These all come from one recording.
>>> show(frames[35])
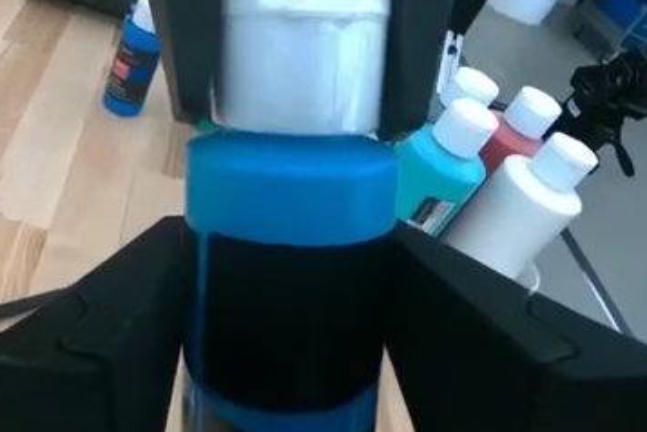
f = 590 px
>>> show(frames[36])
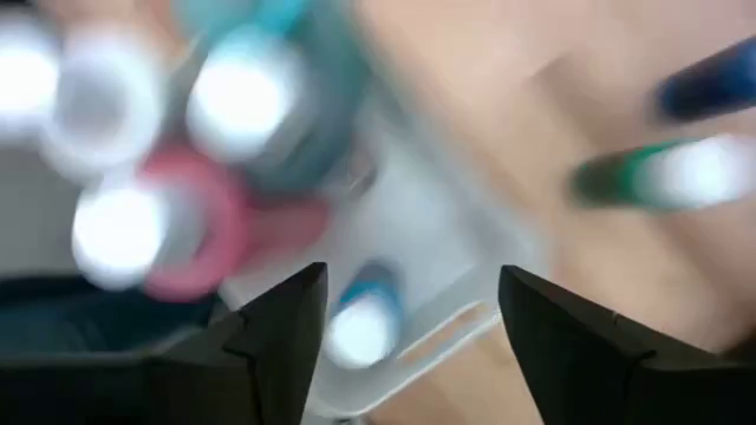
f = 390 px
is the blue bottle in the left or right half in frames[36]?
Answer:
right
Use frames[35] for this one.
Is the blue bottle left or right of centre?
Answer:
right
